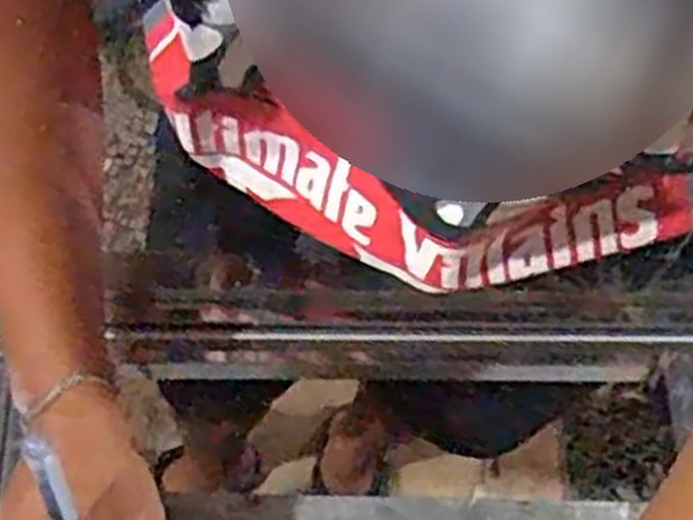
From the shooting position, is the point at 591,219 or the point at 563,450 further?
the point at 563,450

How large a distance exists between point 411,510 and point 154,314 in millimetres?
186

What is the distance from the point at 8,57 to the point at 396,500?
1.000 feet

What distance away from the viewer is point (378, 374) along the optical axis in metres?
0.568

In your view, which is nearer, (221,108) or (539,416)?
(221,108)

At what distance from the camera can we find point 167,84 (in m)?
0.413

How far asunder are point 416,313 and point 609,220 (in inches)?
7.13

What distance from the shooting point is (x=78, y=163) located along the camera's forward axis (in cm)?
43.2

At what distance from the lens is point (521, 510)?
1.765 feet

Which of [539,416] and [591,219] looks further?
[539,416]

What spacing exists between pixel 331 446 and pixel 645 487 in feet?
0.567

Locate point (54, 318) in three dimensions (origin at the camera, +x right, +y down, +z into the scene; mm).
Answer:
(-129, 26, 430)

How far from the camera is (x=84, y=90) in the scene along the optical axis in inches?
16.93

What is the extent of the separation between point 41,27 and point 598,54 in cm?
22.5

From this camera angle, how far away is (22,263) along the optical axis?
42.0 cm

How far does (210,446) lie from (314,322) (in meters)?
0.093

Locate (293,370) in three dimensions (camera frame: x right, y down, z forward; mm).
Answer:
(-31, 64, 569)

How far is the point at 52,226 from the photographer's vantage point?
0.425 metres

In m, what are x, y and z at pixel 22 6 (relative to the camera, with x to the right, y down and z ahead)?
(-0.130, -0.101, 0.398)

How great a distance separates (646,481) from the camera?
1.766 ft

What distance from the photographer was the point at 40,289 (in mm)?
425
